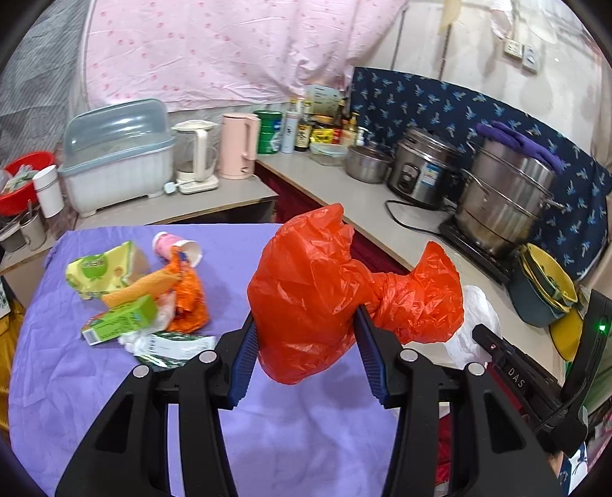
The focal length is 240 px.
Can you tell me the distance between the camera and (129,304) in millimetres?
246

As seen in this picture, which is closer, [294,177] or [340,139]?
[294,177]

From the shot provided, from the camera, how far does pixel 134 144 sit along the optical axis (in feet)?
1.671

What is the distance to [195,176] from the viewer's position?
0.697 meters

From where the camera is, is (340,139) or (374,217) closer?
(374,217)

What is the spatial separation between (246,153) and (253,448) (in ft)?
2.723

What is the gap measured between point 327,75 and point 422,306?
1263mm

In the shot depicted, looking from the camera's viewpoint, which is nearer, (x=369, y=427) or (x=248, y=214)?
(x=369, y=427)

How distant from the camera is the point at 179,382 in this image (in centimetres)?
6.4

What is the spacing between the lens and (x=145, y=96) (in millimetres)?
563

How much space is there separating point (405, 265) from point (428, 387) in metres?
0.499

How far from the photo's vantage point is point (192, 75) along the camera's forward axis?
2.039 ft

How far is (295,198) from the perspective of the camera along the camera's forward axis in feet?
2.780

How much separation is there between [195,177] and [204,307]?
544mm

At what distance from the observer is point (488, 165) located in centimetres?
46.2

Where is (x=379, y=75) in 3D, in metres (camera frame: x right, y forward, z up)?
(0.370, 0.917, 0.870)

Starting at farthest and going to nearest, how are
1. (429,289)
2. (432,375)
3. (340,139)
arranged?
(340,139)
(429,289)
(432,375)

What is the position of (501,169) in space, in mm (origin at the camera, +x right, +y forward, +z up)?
(501, 426, 204)

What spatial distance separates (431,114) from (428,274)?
40.08 inches

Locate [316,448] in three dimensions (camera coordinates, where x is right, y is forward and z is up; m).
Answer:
(0.014, 0.222, -0.255)

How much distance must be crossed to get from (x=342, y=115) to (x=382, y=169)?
0.429 meters

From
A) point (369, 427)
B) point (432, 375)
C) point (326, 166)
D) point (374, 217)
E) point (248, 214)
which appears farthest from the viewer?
point (326, 166)

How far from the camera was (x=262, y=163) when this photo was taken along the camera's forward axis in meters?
0.876
